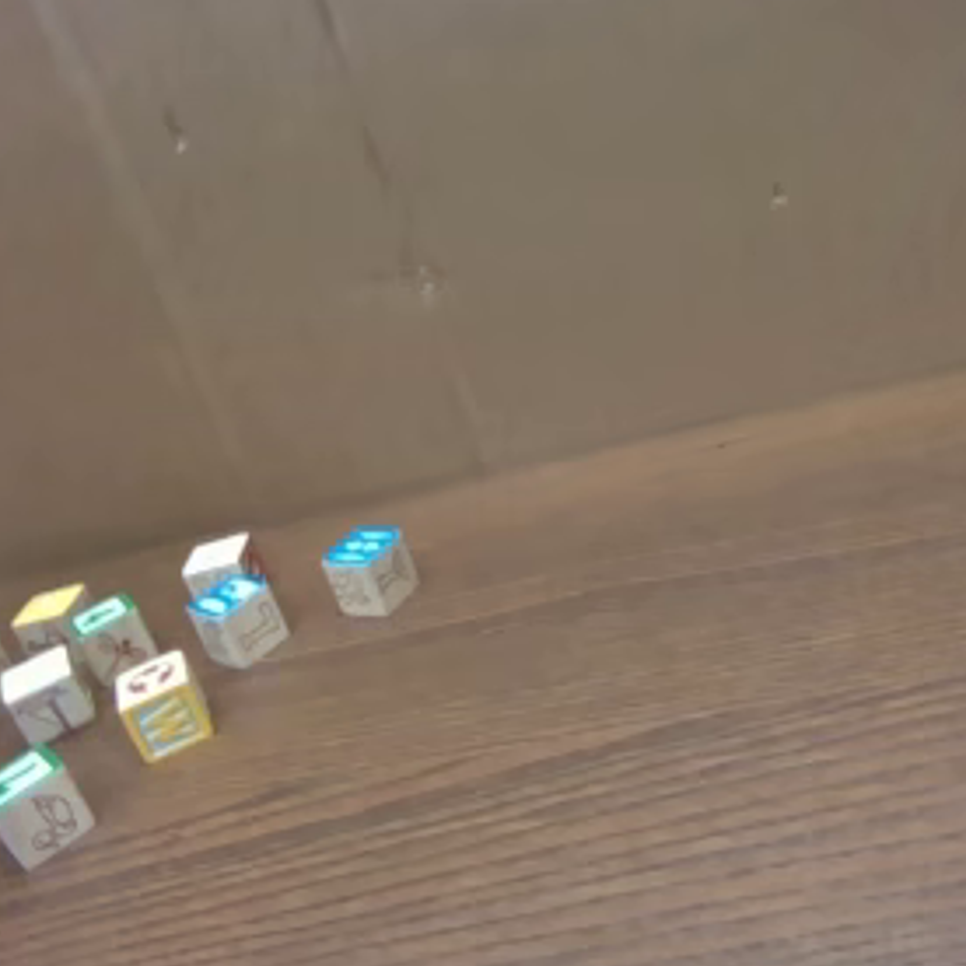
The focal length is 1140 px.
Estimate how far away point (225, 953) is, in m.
0.37
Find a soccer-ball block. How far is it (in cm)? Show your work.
Location: (33, 803)
Opposite edges: (7, 764), (62, 850)
Apparent size = √((62 − 7)² + (850 − 764)²) = 102 px
Physical size ≈ 4.0 cm
Depth = focal length × physical size ÷ apparent size = 1140 × 4.0 ÷ 102 = 44.7 cm
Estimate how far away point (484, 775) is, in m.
0.41
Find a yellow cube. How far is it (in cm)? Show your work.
Location: (155, 691)
Opposite edges: (141, 665), (181, 746)
Apparent size = √((181 − 141)² + (746 − 665)²) = 90 px
Physical size ≈ 3.9 cm
Depth = focal length × physical size ÷ apparent size = 1140 × 3.9 ÷ 90 = 49.4 cm
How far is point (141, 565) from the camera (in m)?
0.68
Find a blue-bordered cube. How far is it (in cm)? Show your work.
Location: (232, 614)
Opposite edges: (220, 582), (257, 657)
Apparent size = √((257 − 220)² + (657 − 582)²) = 84 px
Physical size ≈ 4.0 cm
Depth = focal length × physical size ÷ apparent size = 1140 × 4.0 ÷ 84 = 54.3 cm
